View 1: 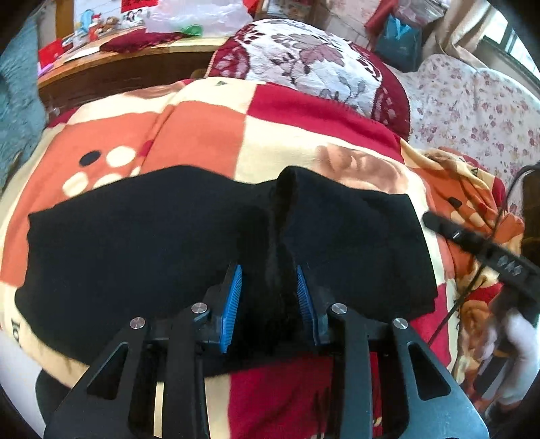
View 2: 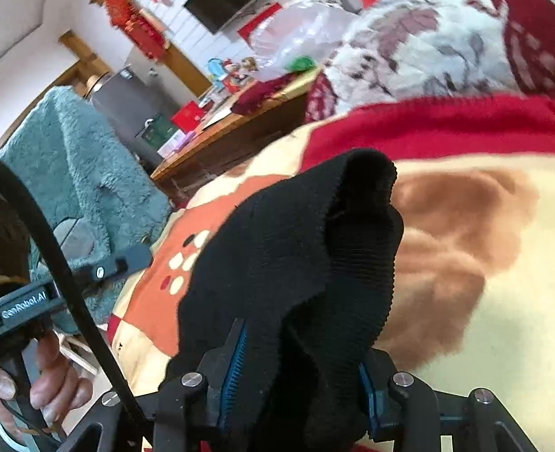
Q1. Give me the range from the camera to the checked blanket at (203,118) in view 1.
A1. roughly 21.0cm

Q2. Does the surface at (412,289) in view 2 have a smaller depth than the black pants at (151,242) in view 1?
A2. no

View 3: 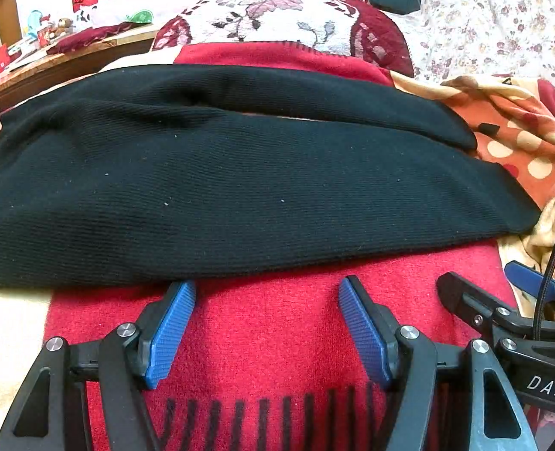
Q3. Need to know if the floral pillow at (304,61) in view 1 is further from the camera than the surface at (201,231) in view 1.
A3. yes

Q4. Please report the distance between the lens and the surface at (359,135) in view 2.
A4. roughly 29.6cm

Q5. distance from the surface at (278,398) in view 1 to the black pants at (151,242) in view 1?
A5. roughly 14.6cm

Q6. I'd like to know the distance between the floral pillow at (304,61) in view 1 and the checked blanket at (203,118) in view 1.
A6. roughly 30.0cm

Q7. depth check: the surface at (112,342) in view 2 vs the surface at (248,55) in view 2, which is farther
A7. the surface at (248,55) in view 2

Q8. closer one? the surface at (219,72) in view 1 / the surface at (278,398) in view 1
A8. the surface at (278,398) in view 1

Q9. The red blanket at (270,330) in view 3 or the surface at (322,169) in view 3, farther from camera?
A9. the surface at (322,169) in view 3

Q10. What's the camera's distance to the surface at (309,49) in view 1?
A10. roughly 34.6cm

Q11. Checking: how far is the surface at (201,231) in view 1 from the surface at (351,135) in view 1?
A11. roughly 29.4cm

